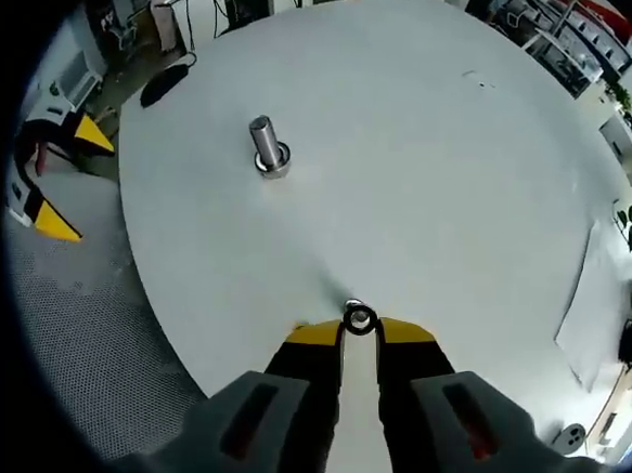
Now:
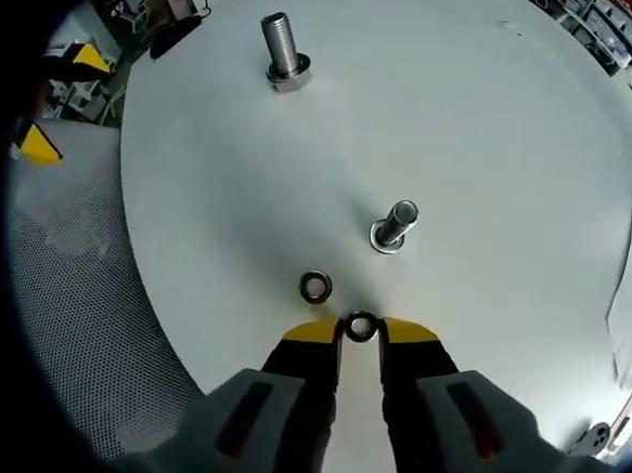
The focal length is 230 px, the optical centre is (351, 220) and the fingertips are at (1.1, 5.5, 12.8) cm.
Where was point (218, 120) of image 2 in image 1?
[214, 199]
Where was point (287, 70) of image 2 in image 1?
[272, 163]
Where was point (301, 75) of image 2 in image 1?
[284, 167]
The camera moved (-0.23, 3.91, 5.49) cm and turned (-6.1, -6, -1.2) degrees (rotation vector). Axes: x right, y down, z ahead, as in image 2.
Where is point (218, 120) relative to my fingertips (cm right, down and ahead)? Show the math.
Same point in image 1: (214, 199)
Lens distortion: too large to triangulate
Estimated depth ~ 15.8 cm
Right of the camera ~ -11.3 cm
Down from the camera ~ -8.5 cm
From the fingertips = (right, down, depth) - fingertips = (-11.3, -8.5, 15.8) - (1.1, 5.5, 12.8) = (-12.4, -14.0, 3.0) cm
If I closed now, would that point be between the fingertips? no
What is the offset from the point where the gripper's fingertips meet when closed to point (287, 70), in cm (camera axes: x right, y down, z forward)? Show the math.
Same point in image 1: (272, 163)
Lens distortion: too large to triangulate
Estimated depth ~ 14.5 cm
Right of the camera ~ -4.9 cm
Down from the camera ~ -11.6 cm
From the fingertips = (right, down, depth) - fingertips = (-4.9, -11.6, 14.5) - (1.1, 5.5, 12.8) = (-6.0, -17.1, 1.7) cm
If I closed now, would that point be between the fingertips? no
